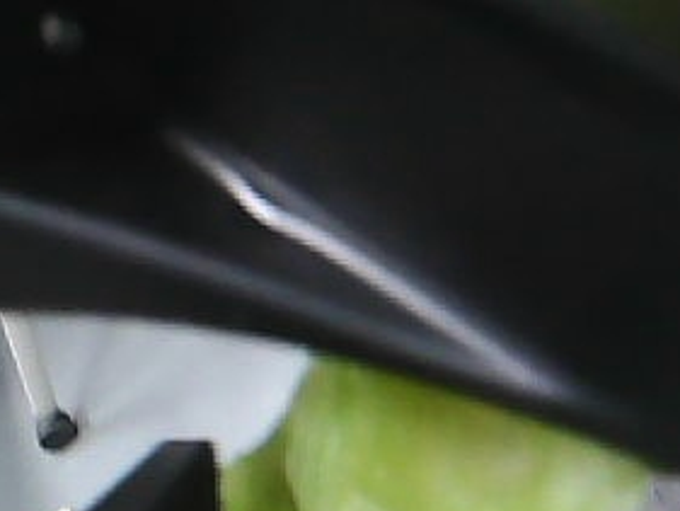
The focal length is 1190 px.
From the surface at (494, 124) to the surface at (390, 224) it is 13 mm.
From the surface at (538, 112) to the surface at (473, 286) it is 15 mm.
From the surface at (332, 204) to the surface at (439, 93) it is 15 mm.
Along the camera's viewing axis, the surface at (538, 112) is 63 mm out.
Measured from the camera, the surface at (332, 204) is 78 mm away.
Looking through the camera, the surface at (390, 224) is about 76 mm away.
The surface at (434, 347) sits 77 mm from the camera.
The range from the camera to the surface at (494, 124) is 65 mm.
